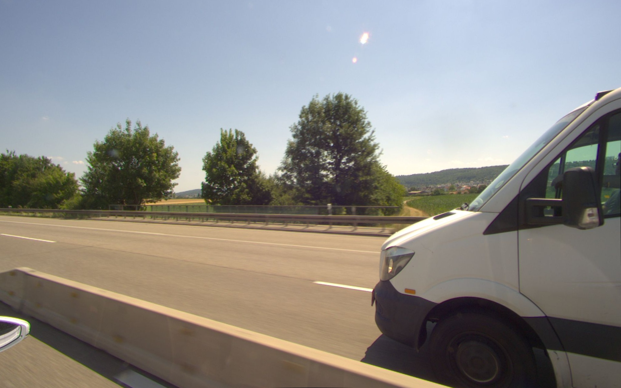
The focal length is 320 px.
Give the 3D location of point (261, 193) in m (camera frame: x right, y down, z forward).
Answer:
(-5.05, -0.63, 32.74)

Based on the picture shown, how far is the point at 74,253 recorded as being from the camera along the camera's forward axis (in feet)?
30.9

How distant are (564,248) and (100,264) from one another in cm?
892

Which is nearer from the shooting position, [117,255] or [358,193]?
[117,255]

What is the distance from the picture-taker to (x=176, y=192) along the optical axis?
1322 inches

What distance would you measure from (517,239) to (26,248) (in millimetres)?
13605

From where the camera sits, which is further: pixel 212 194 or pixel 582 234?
pixel 212 194

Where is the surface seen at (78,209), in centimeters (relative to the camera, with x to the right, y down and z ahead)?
(-2550, 100, 3484)

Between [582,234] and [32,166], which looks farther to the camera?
[32,166]

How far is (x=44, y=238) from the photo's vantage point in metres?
13.3

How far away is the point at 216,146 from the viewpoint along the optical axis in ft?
105

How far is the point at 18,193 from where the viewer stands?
145 ft

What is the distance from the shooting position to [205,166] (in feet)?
112

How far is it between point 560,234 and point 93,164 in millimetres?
41840

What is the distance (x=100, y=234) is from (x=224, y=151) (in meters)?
18.8

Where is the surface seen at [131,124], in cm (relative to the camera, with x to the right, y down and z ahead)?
(-1743, -703, 3089)

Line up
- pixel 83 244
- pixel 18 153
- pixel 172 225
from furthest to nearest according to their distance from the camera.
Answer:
1. pixel 18 153
2. pixel 172 225
3. pixel 83 244

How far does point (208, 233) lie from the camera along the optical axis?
1526cm

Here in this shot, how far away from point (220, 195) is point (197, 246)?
23.9 meters

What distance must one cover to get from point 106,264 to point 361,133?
70.5ft

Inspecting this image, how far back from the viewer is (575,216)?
6.70ft

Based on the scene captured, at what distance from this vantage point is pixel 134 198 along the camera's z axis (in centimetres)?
3417

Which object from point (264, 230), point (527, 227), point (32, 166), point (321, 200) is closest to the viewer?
point (527, 227)
